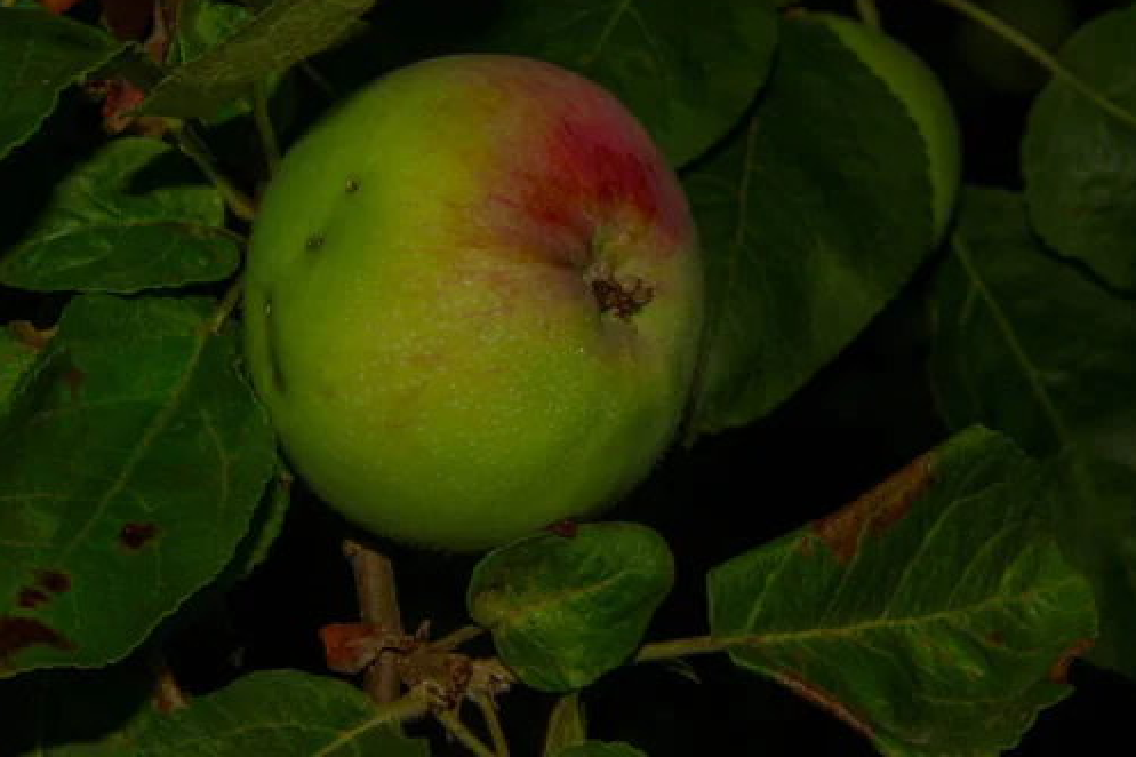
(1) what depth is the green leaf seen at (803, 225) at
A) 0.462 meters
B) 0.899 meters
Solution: A)
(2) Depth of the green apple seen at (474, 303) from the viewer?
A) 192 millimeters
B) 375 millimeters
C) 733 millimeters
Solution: B)
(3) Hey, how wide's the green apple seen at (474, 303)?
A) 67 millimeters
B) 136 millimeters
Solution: A)
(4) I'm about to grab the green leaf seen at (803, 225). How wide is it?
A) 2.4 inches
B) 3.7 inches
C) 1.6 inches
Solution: C)
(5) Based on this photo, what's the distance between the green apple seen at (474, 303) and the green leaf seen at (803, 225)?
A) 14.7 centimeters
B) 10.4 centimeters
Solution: B)
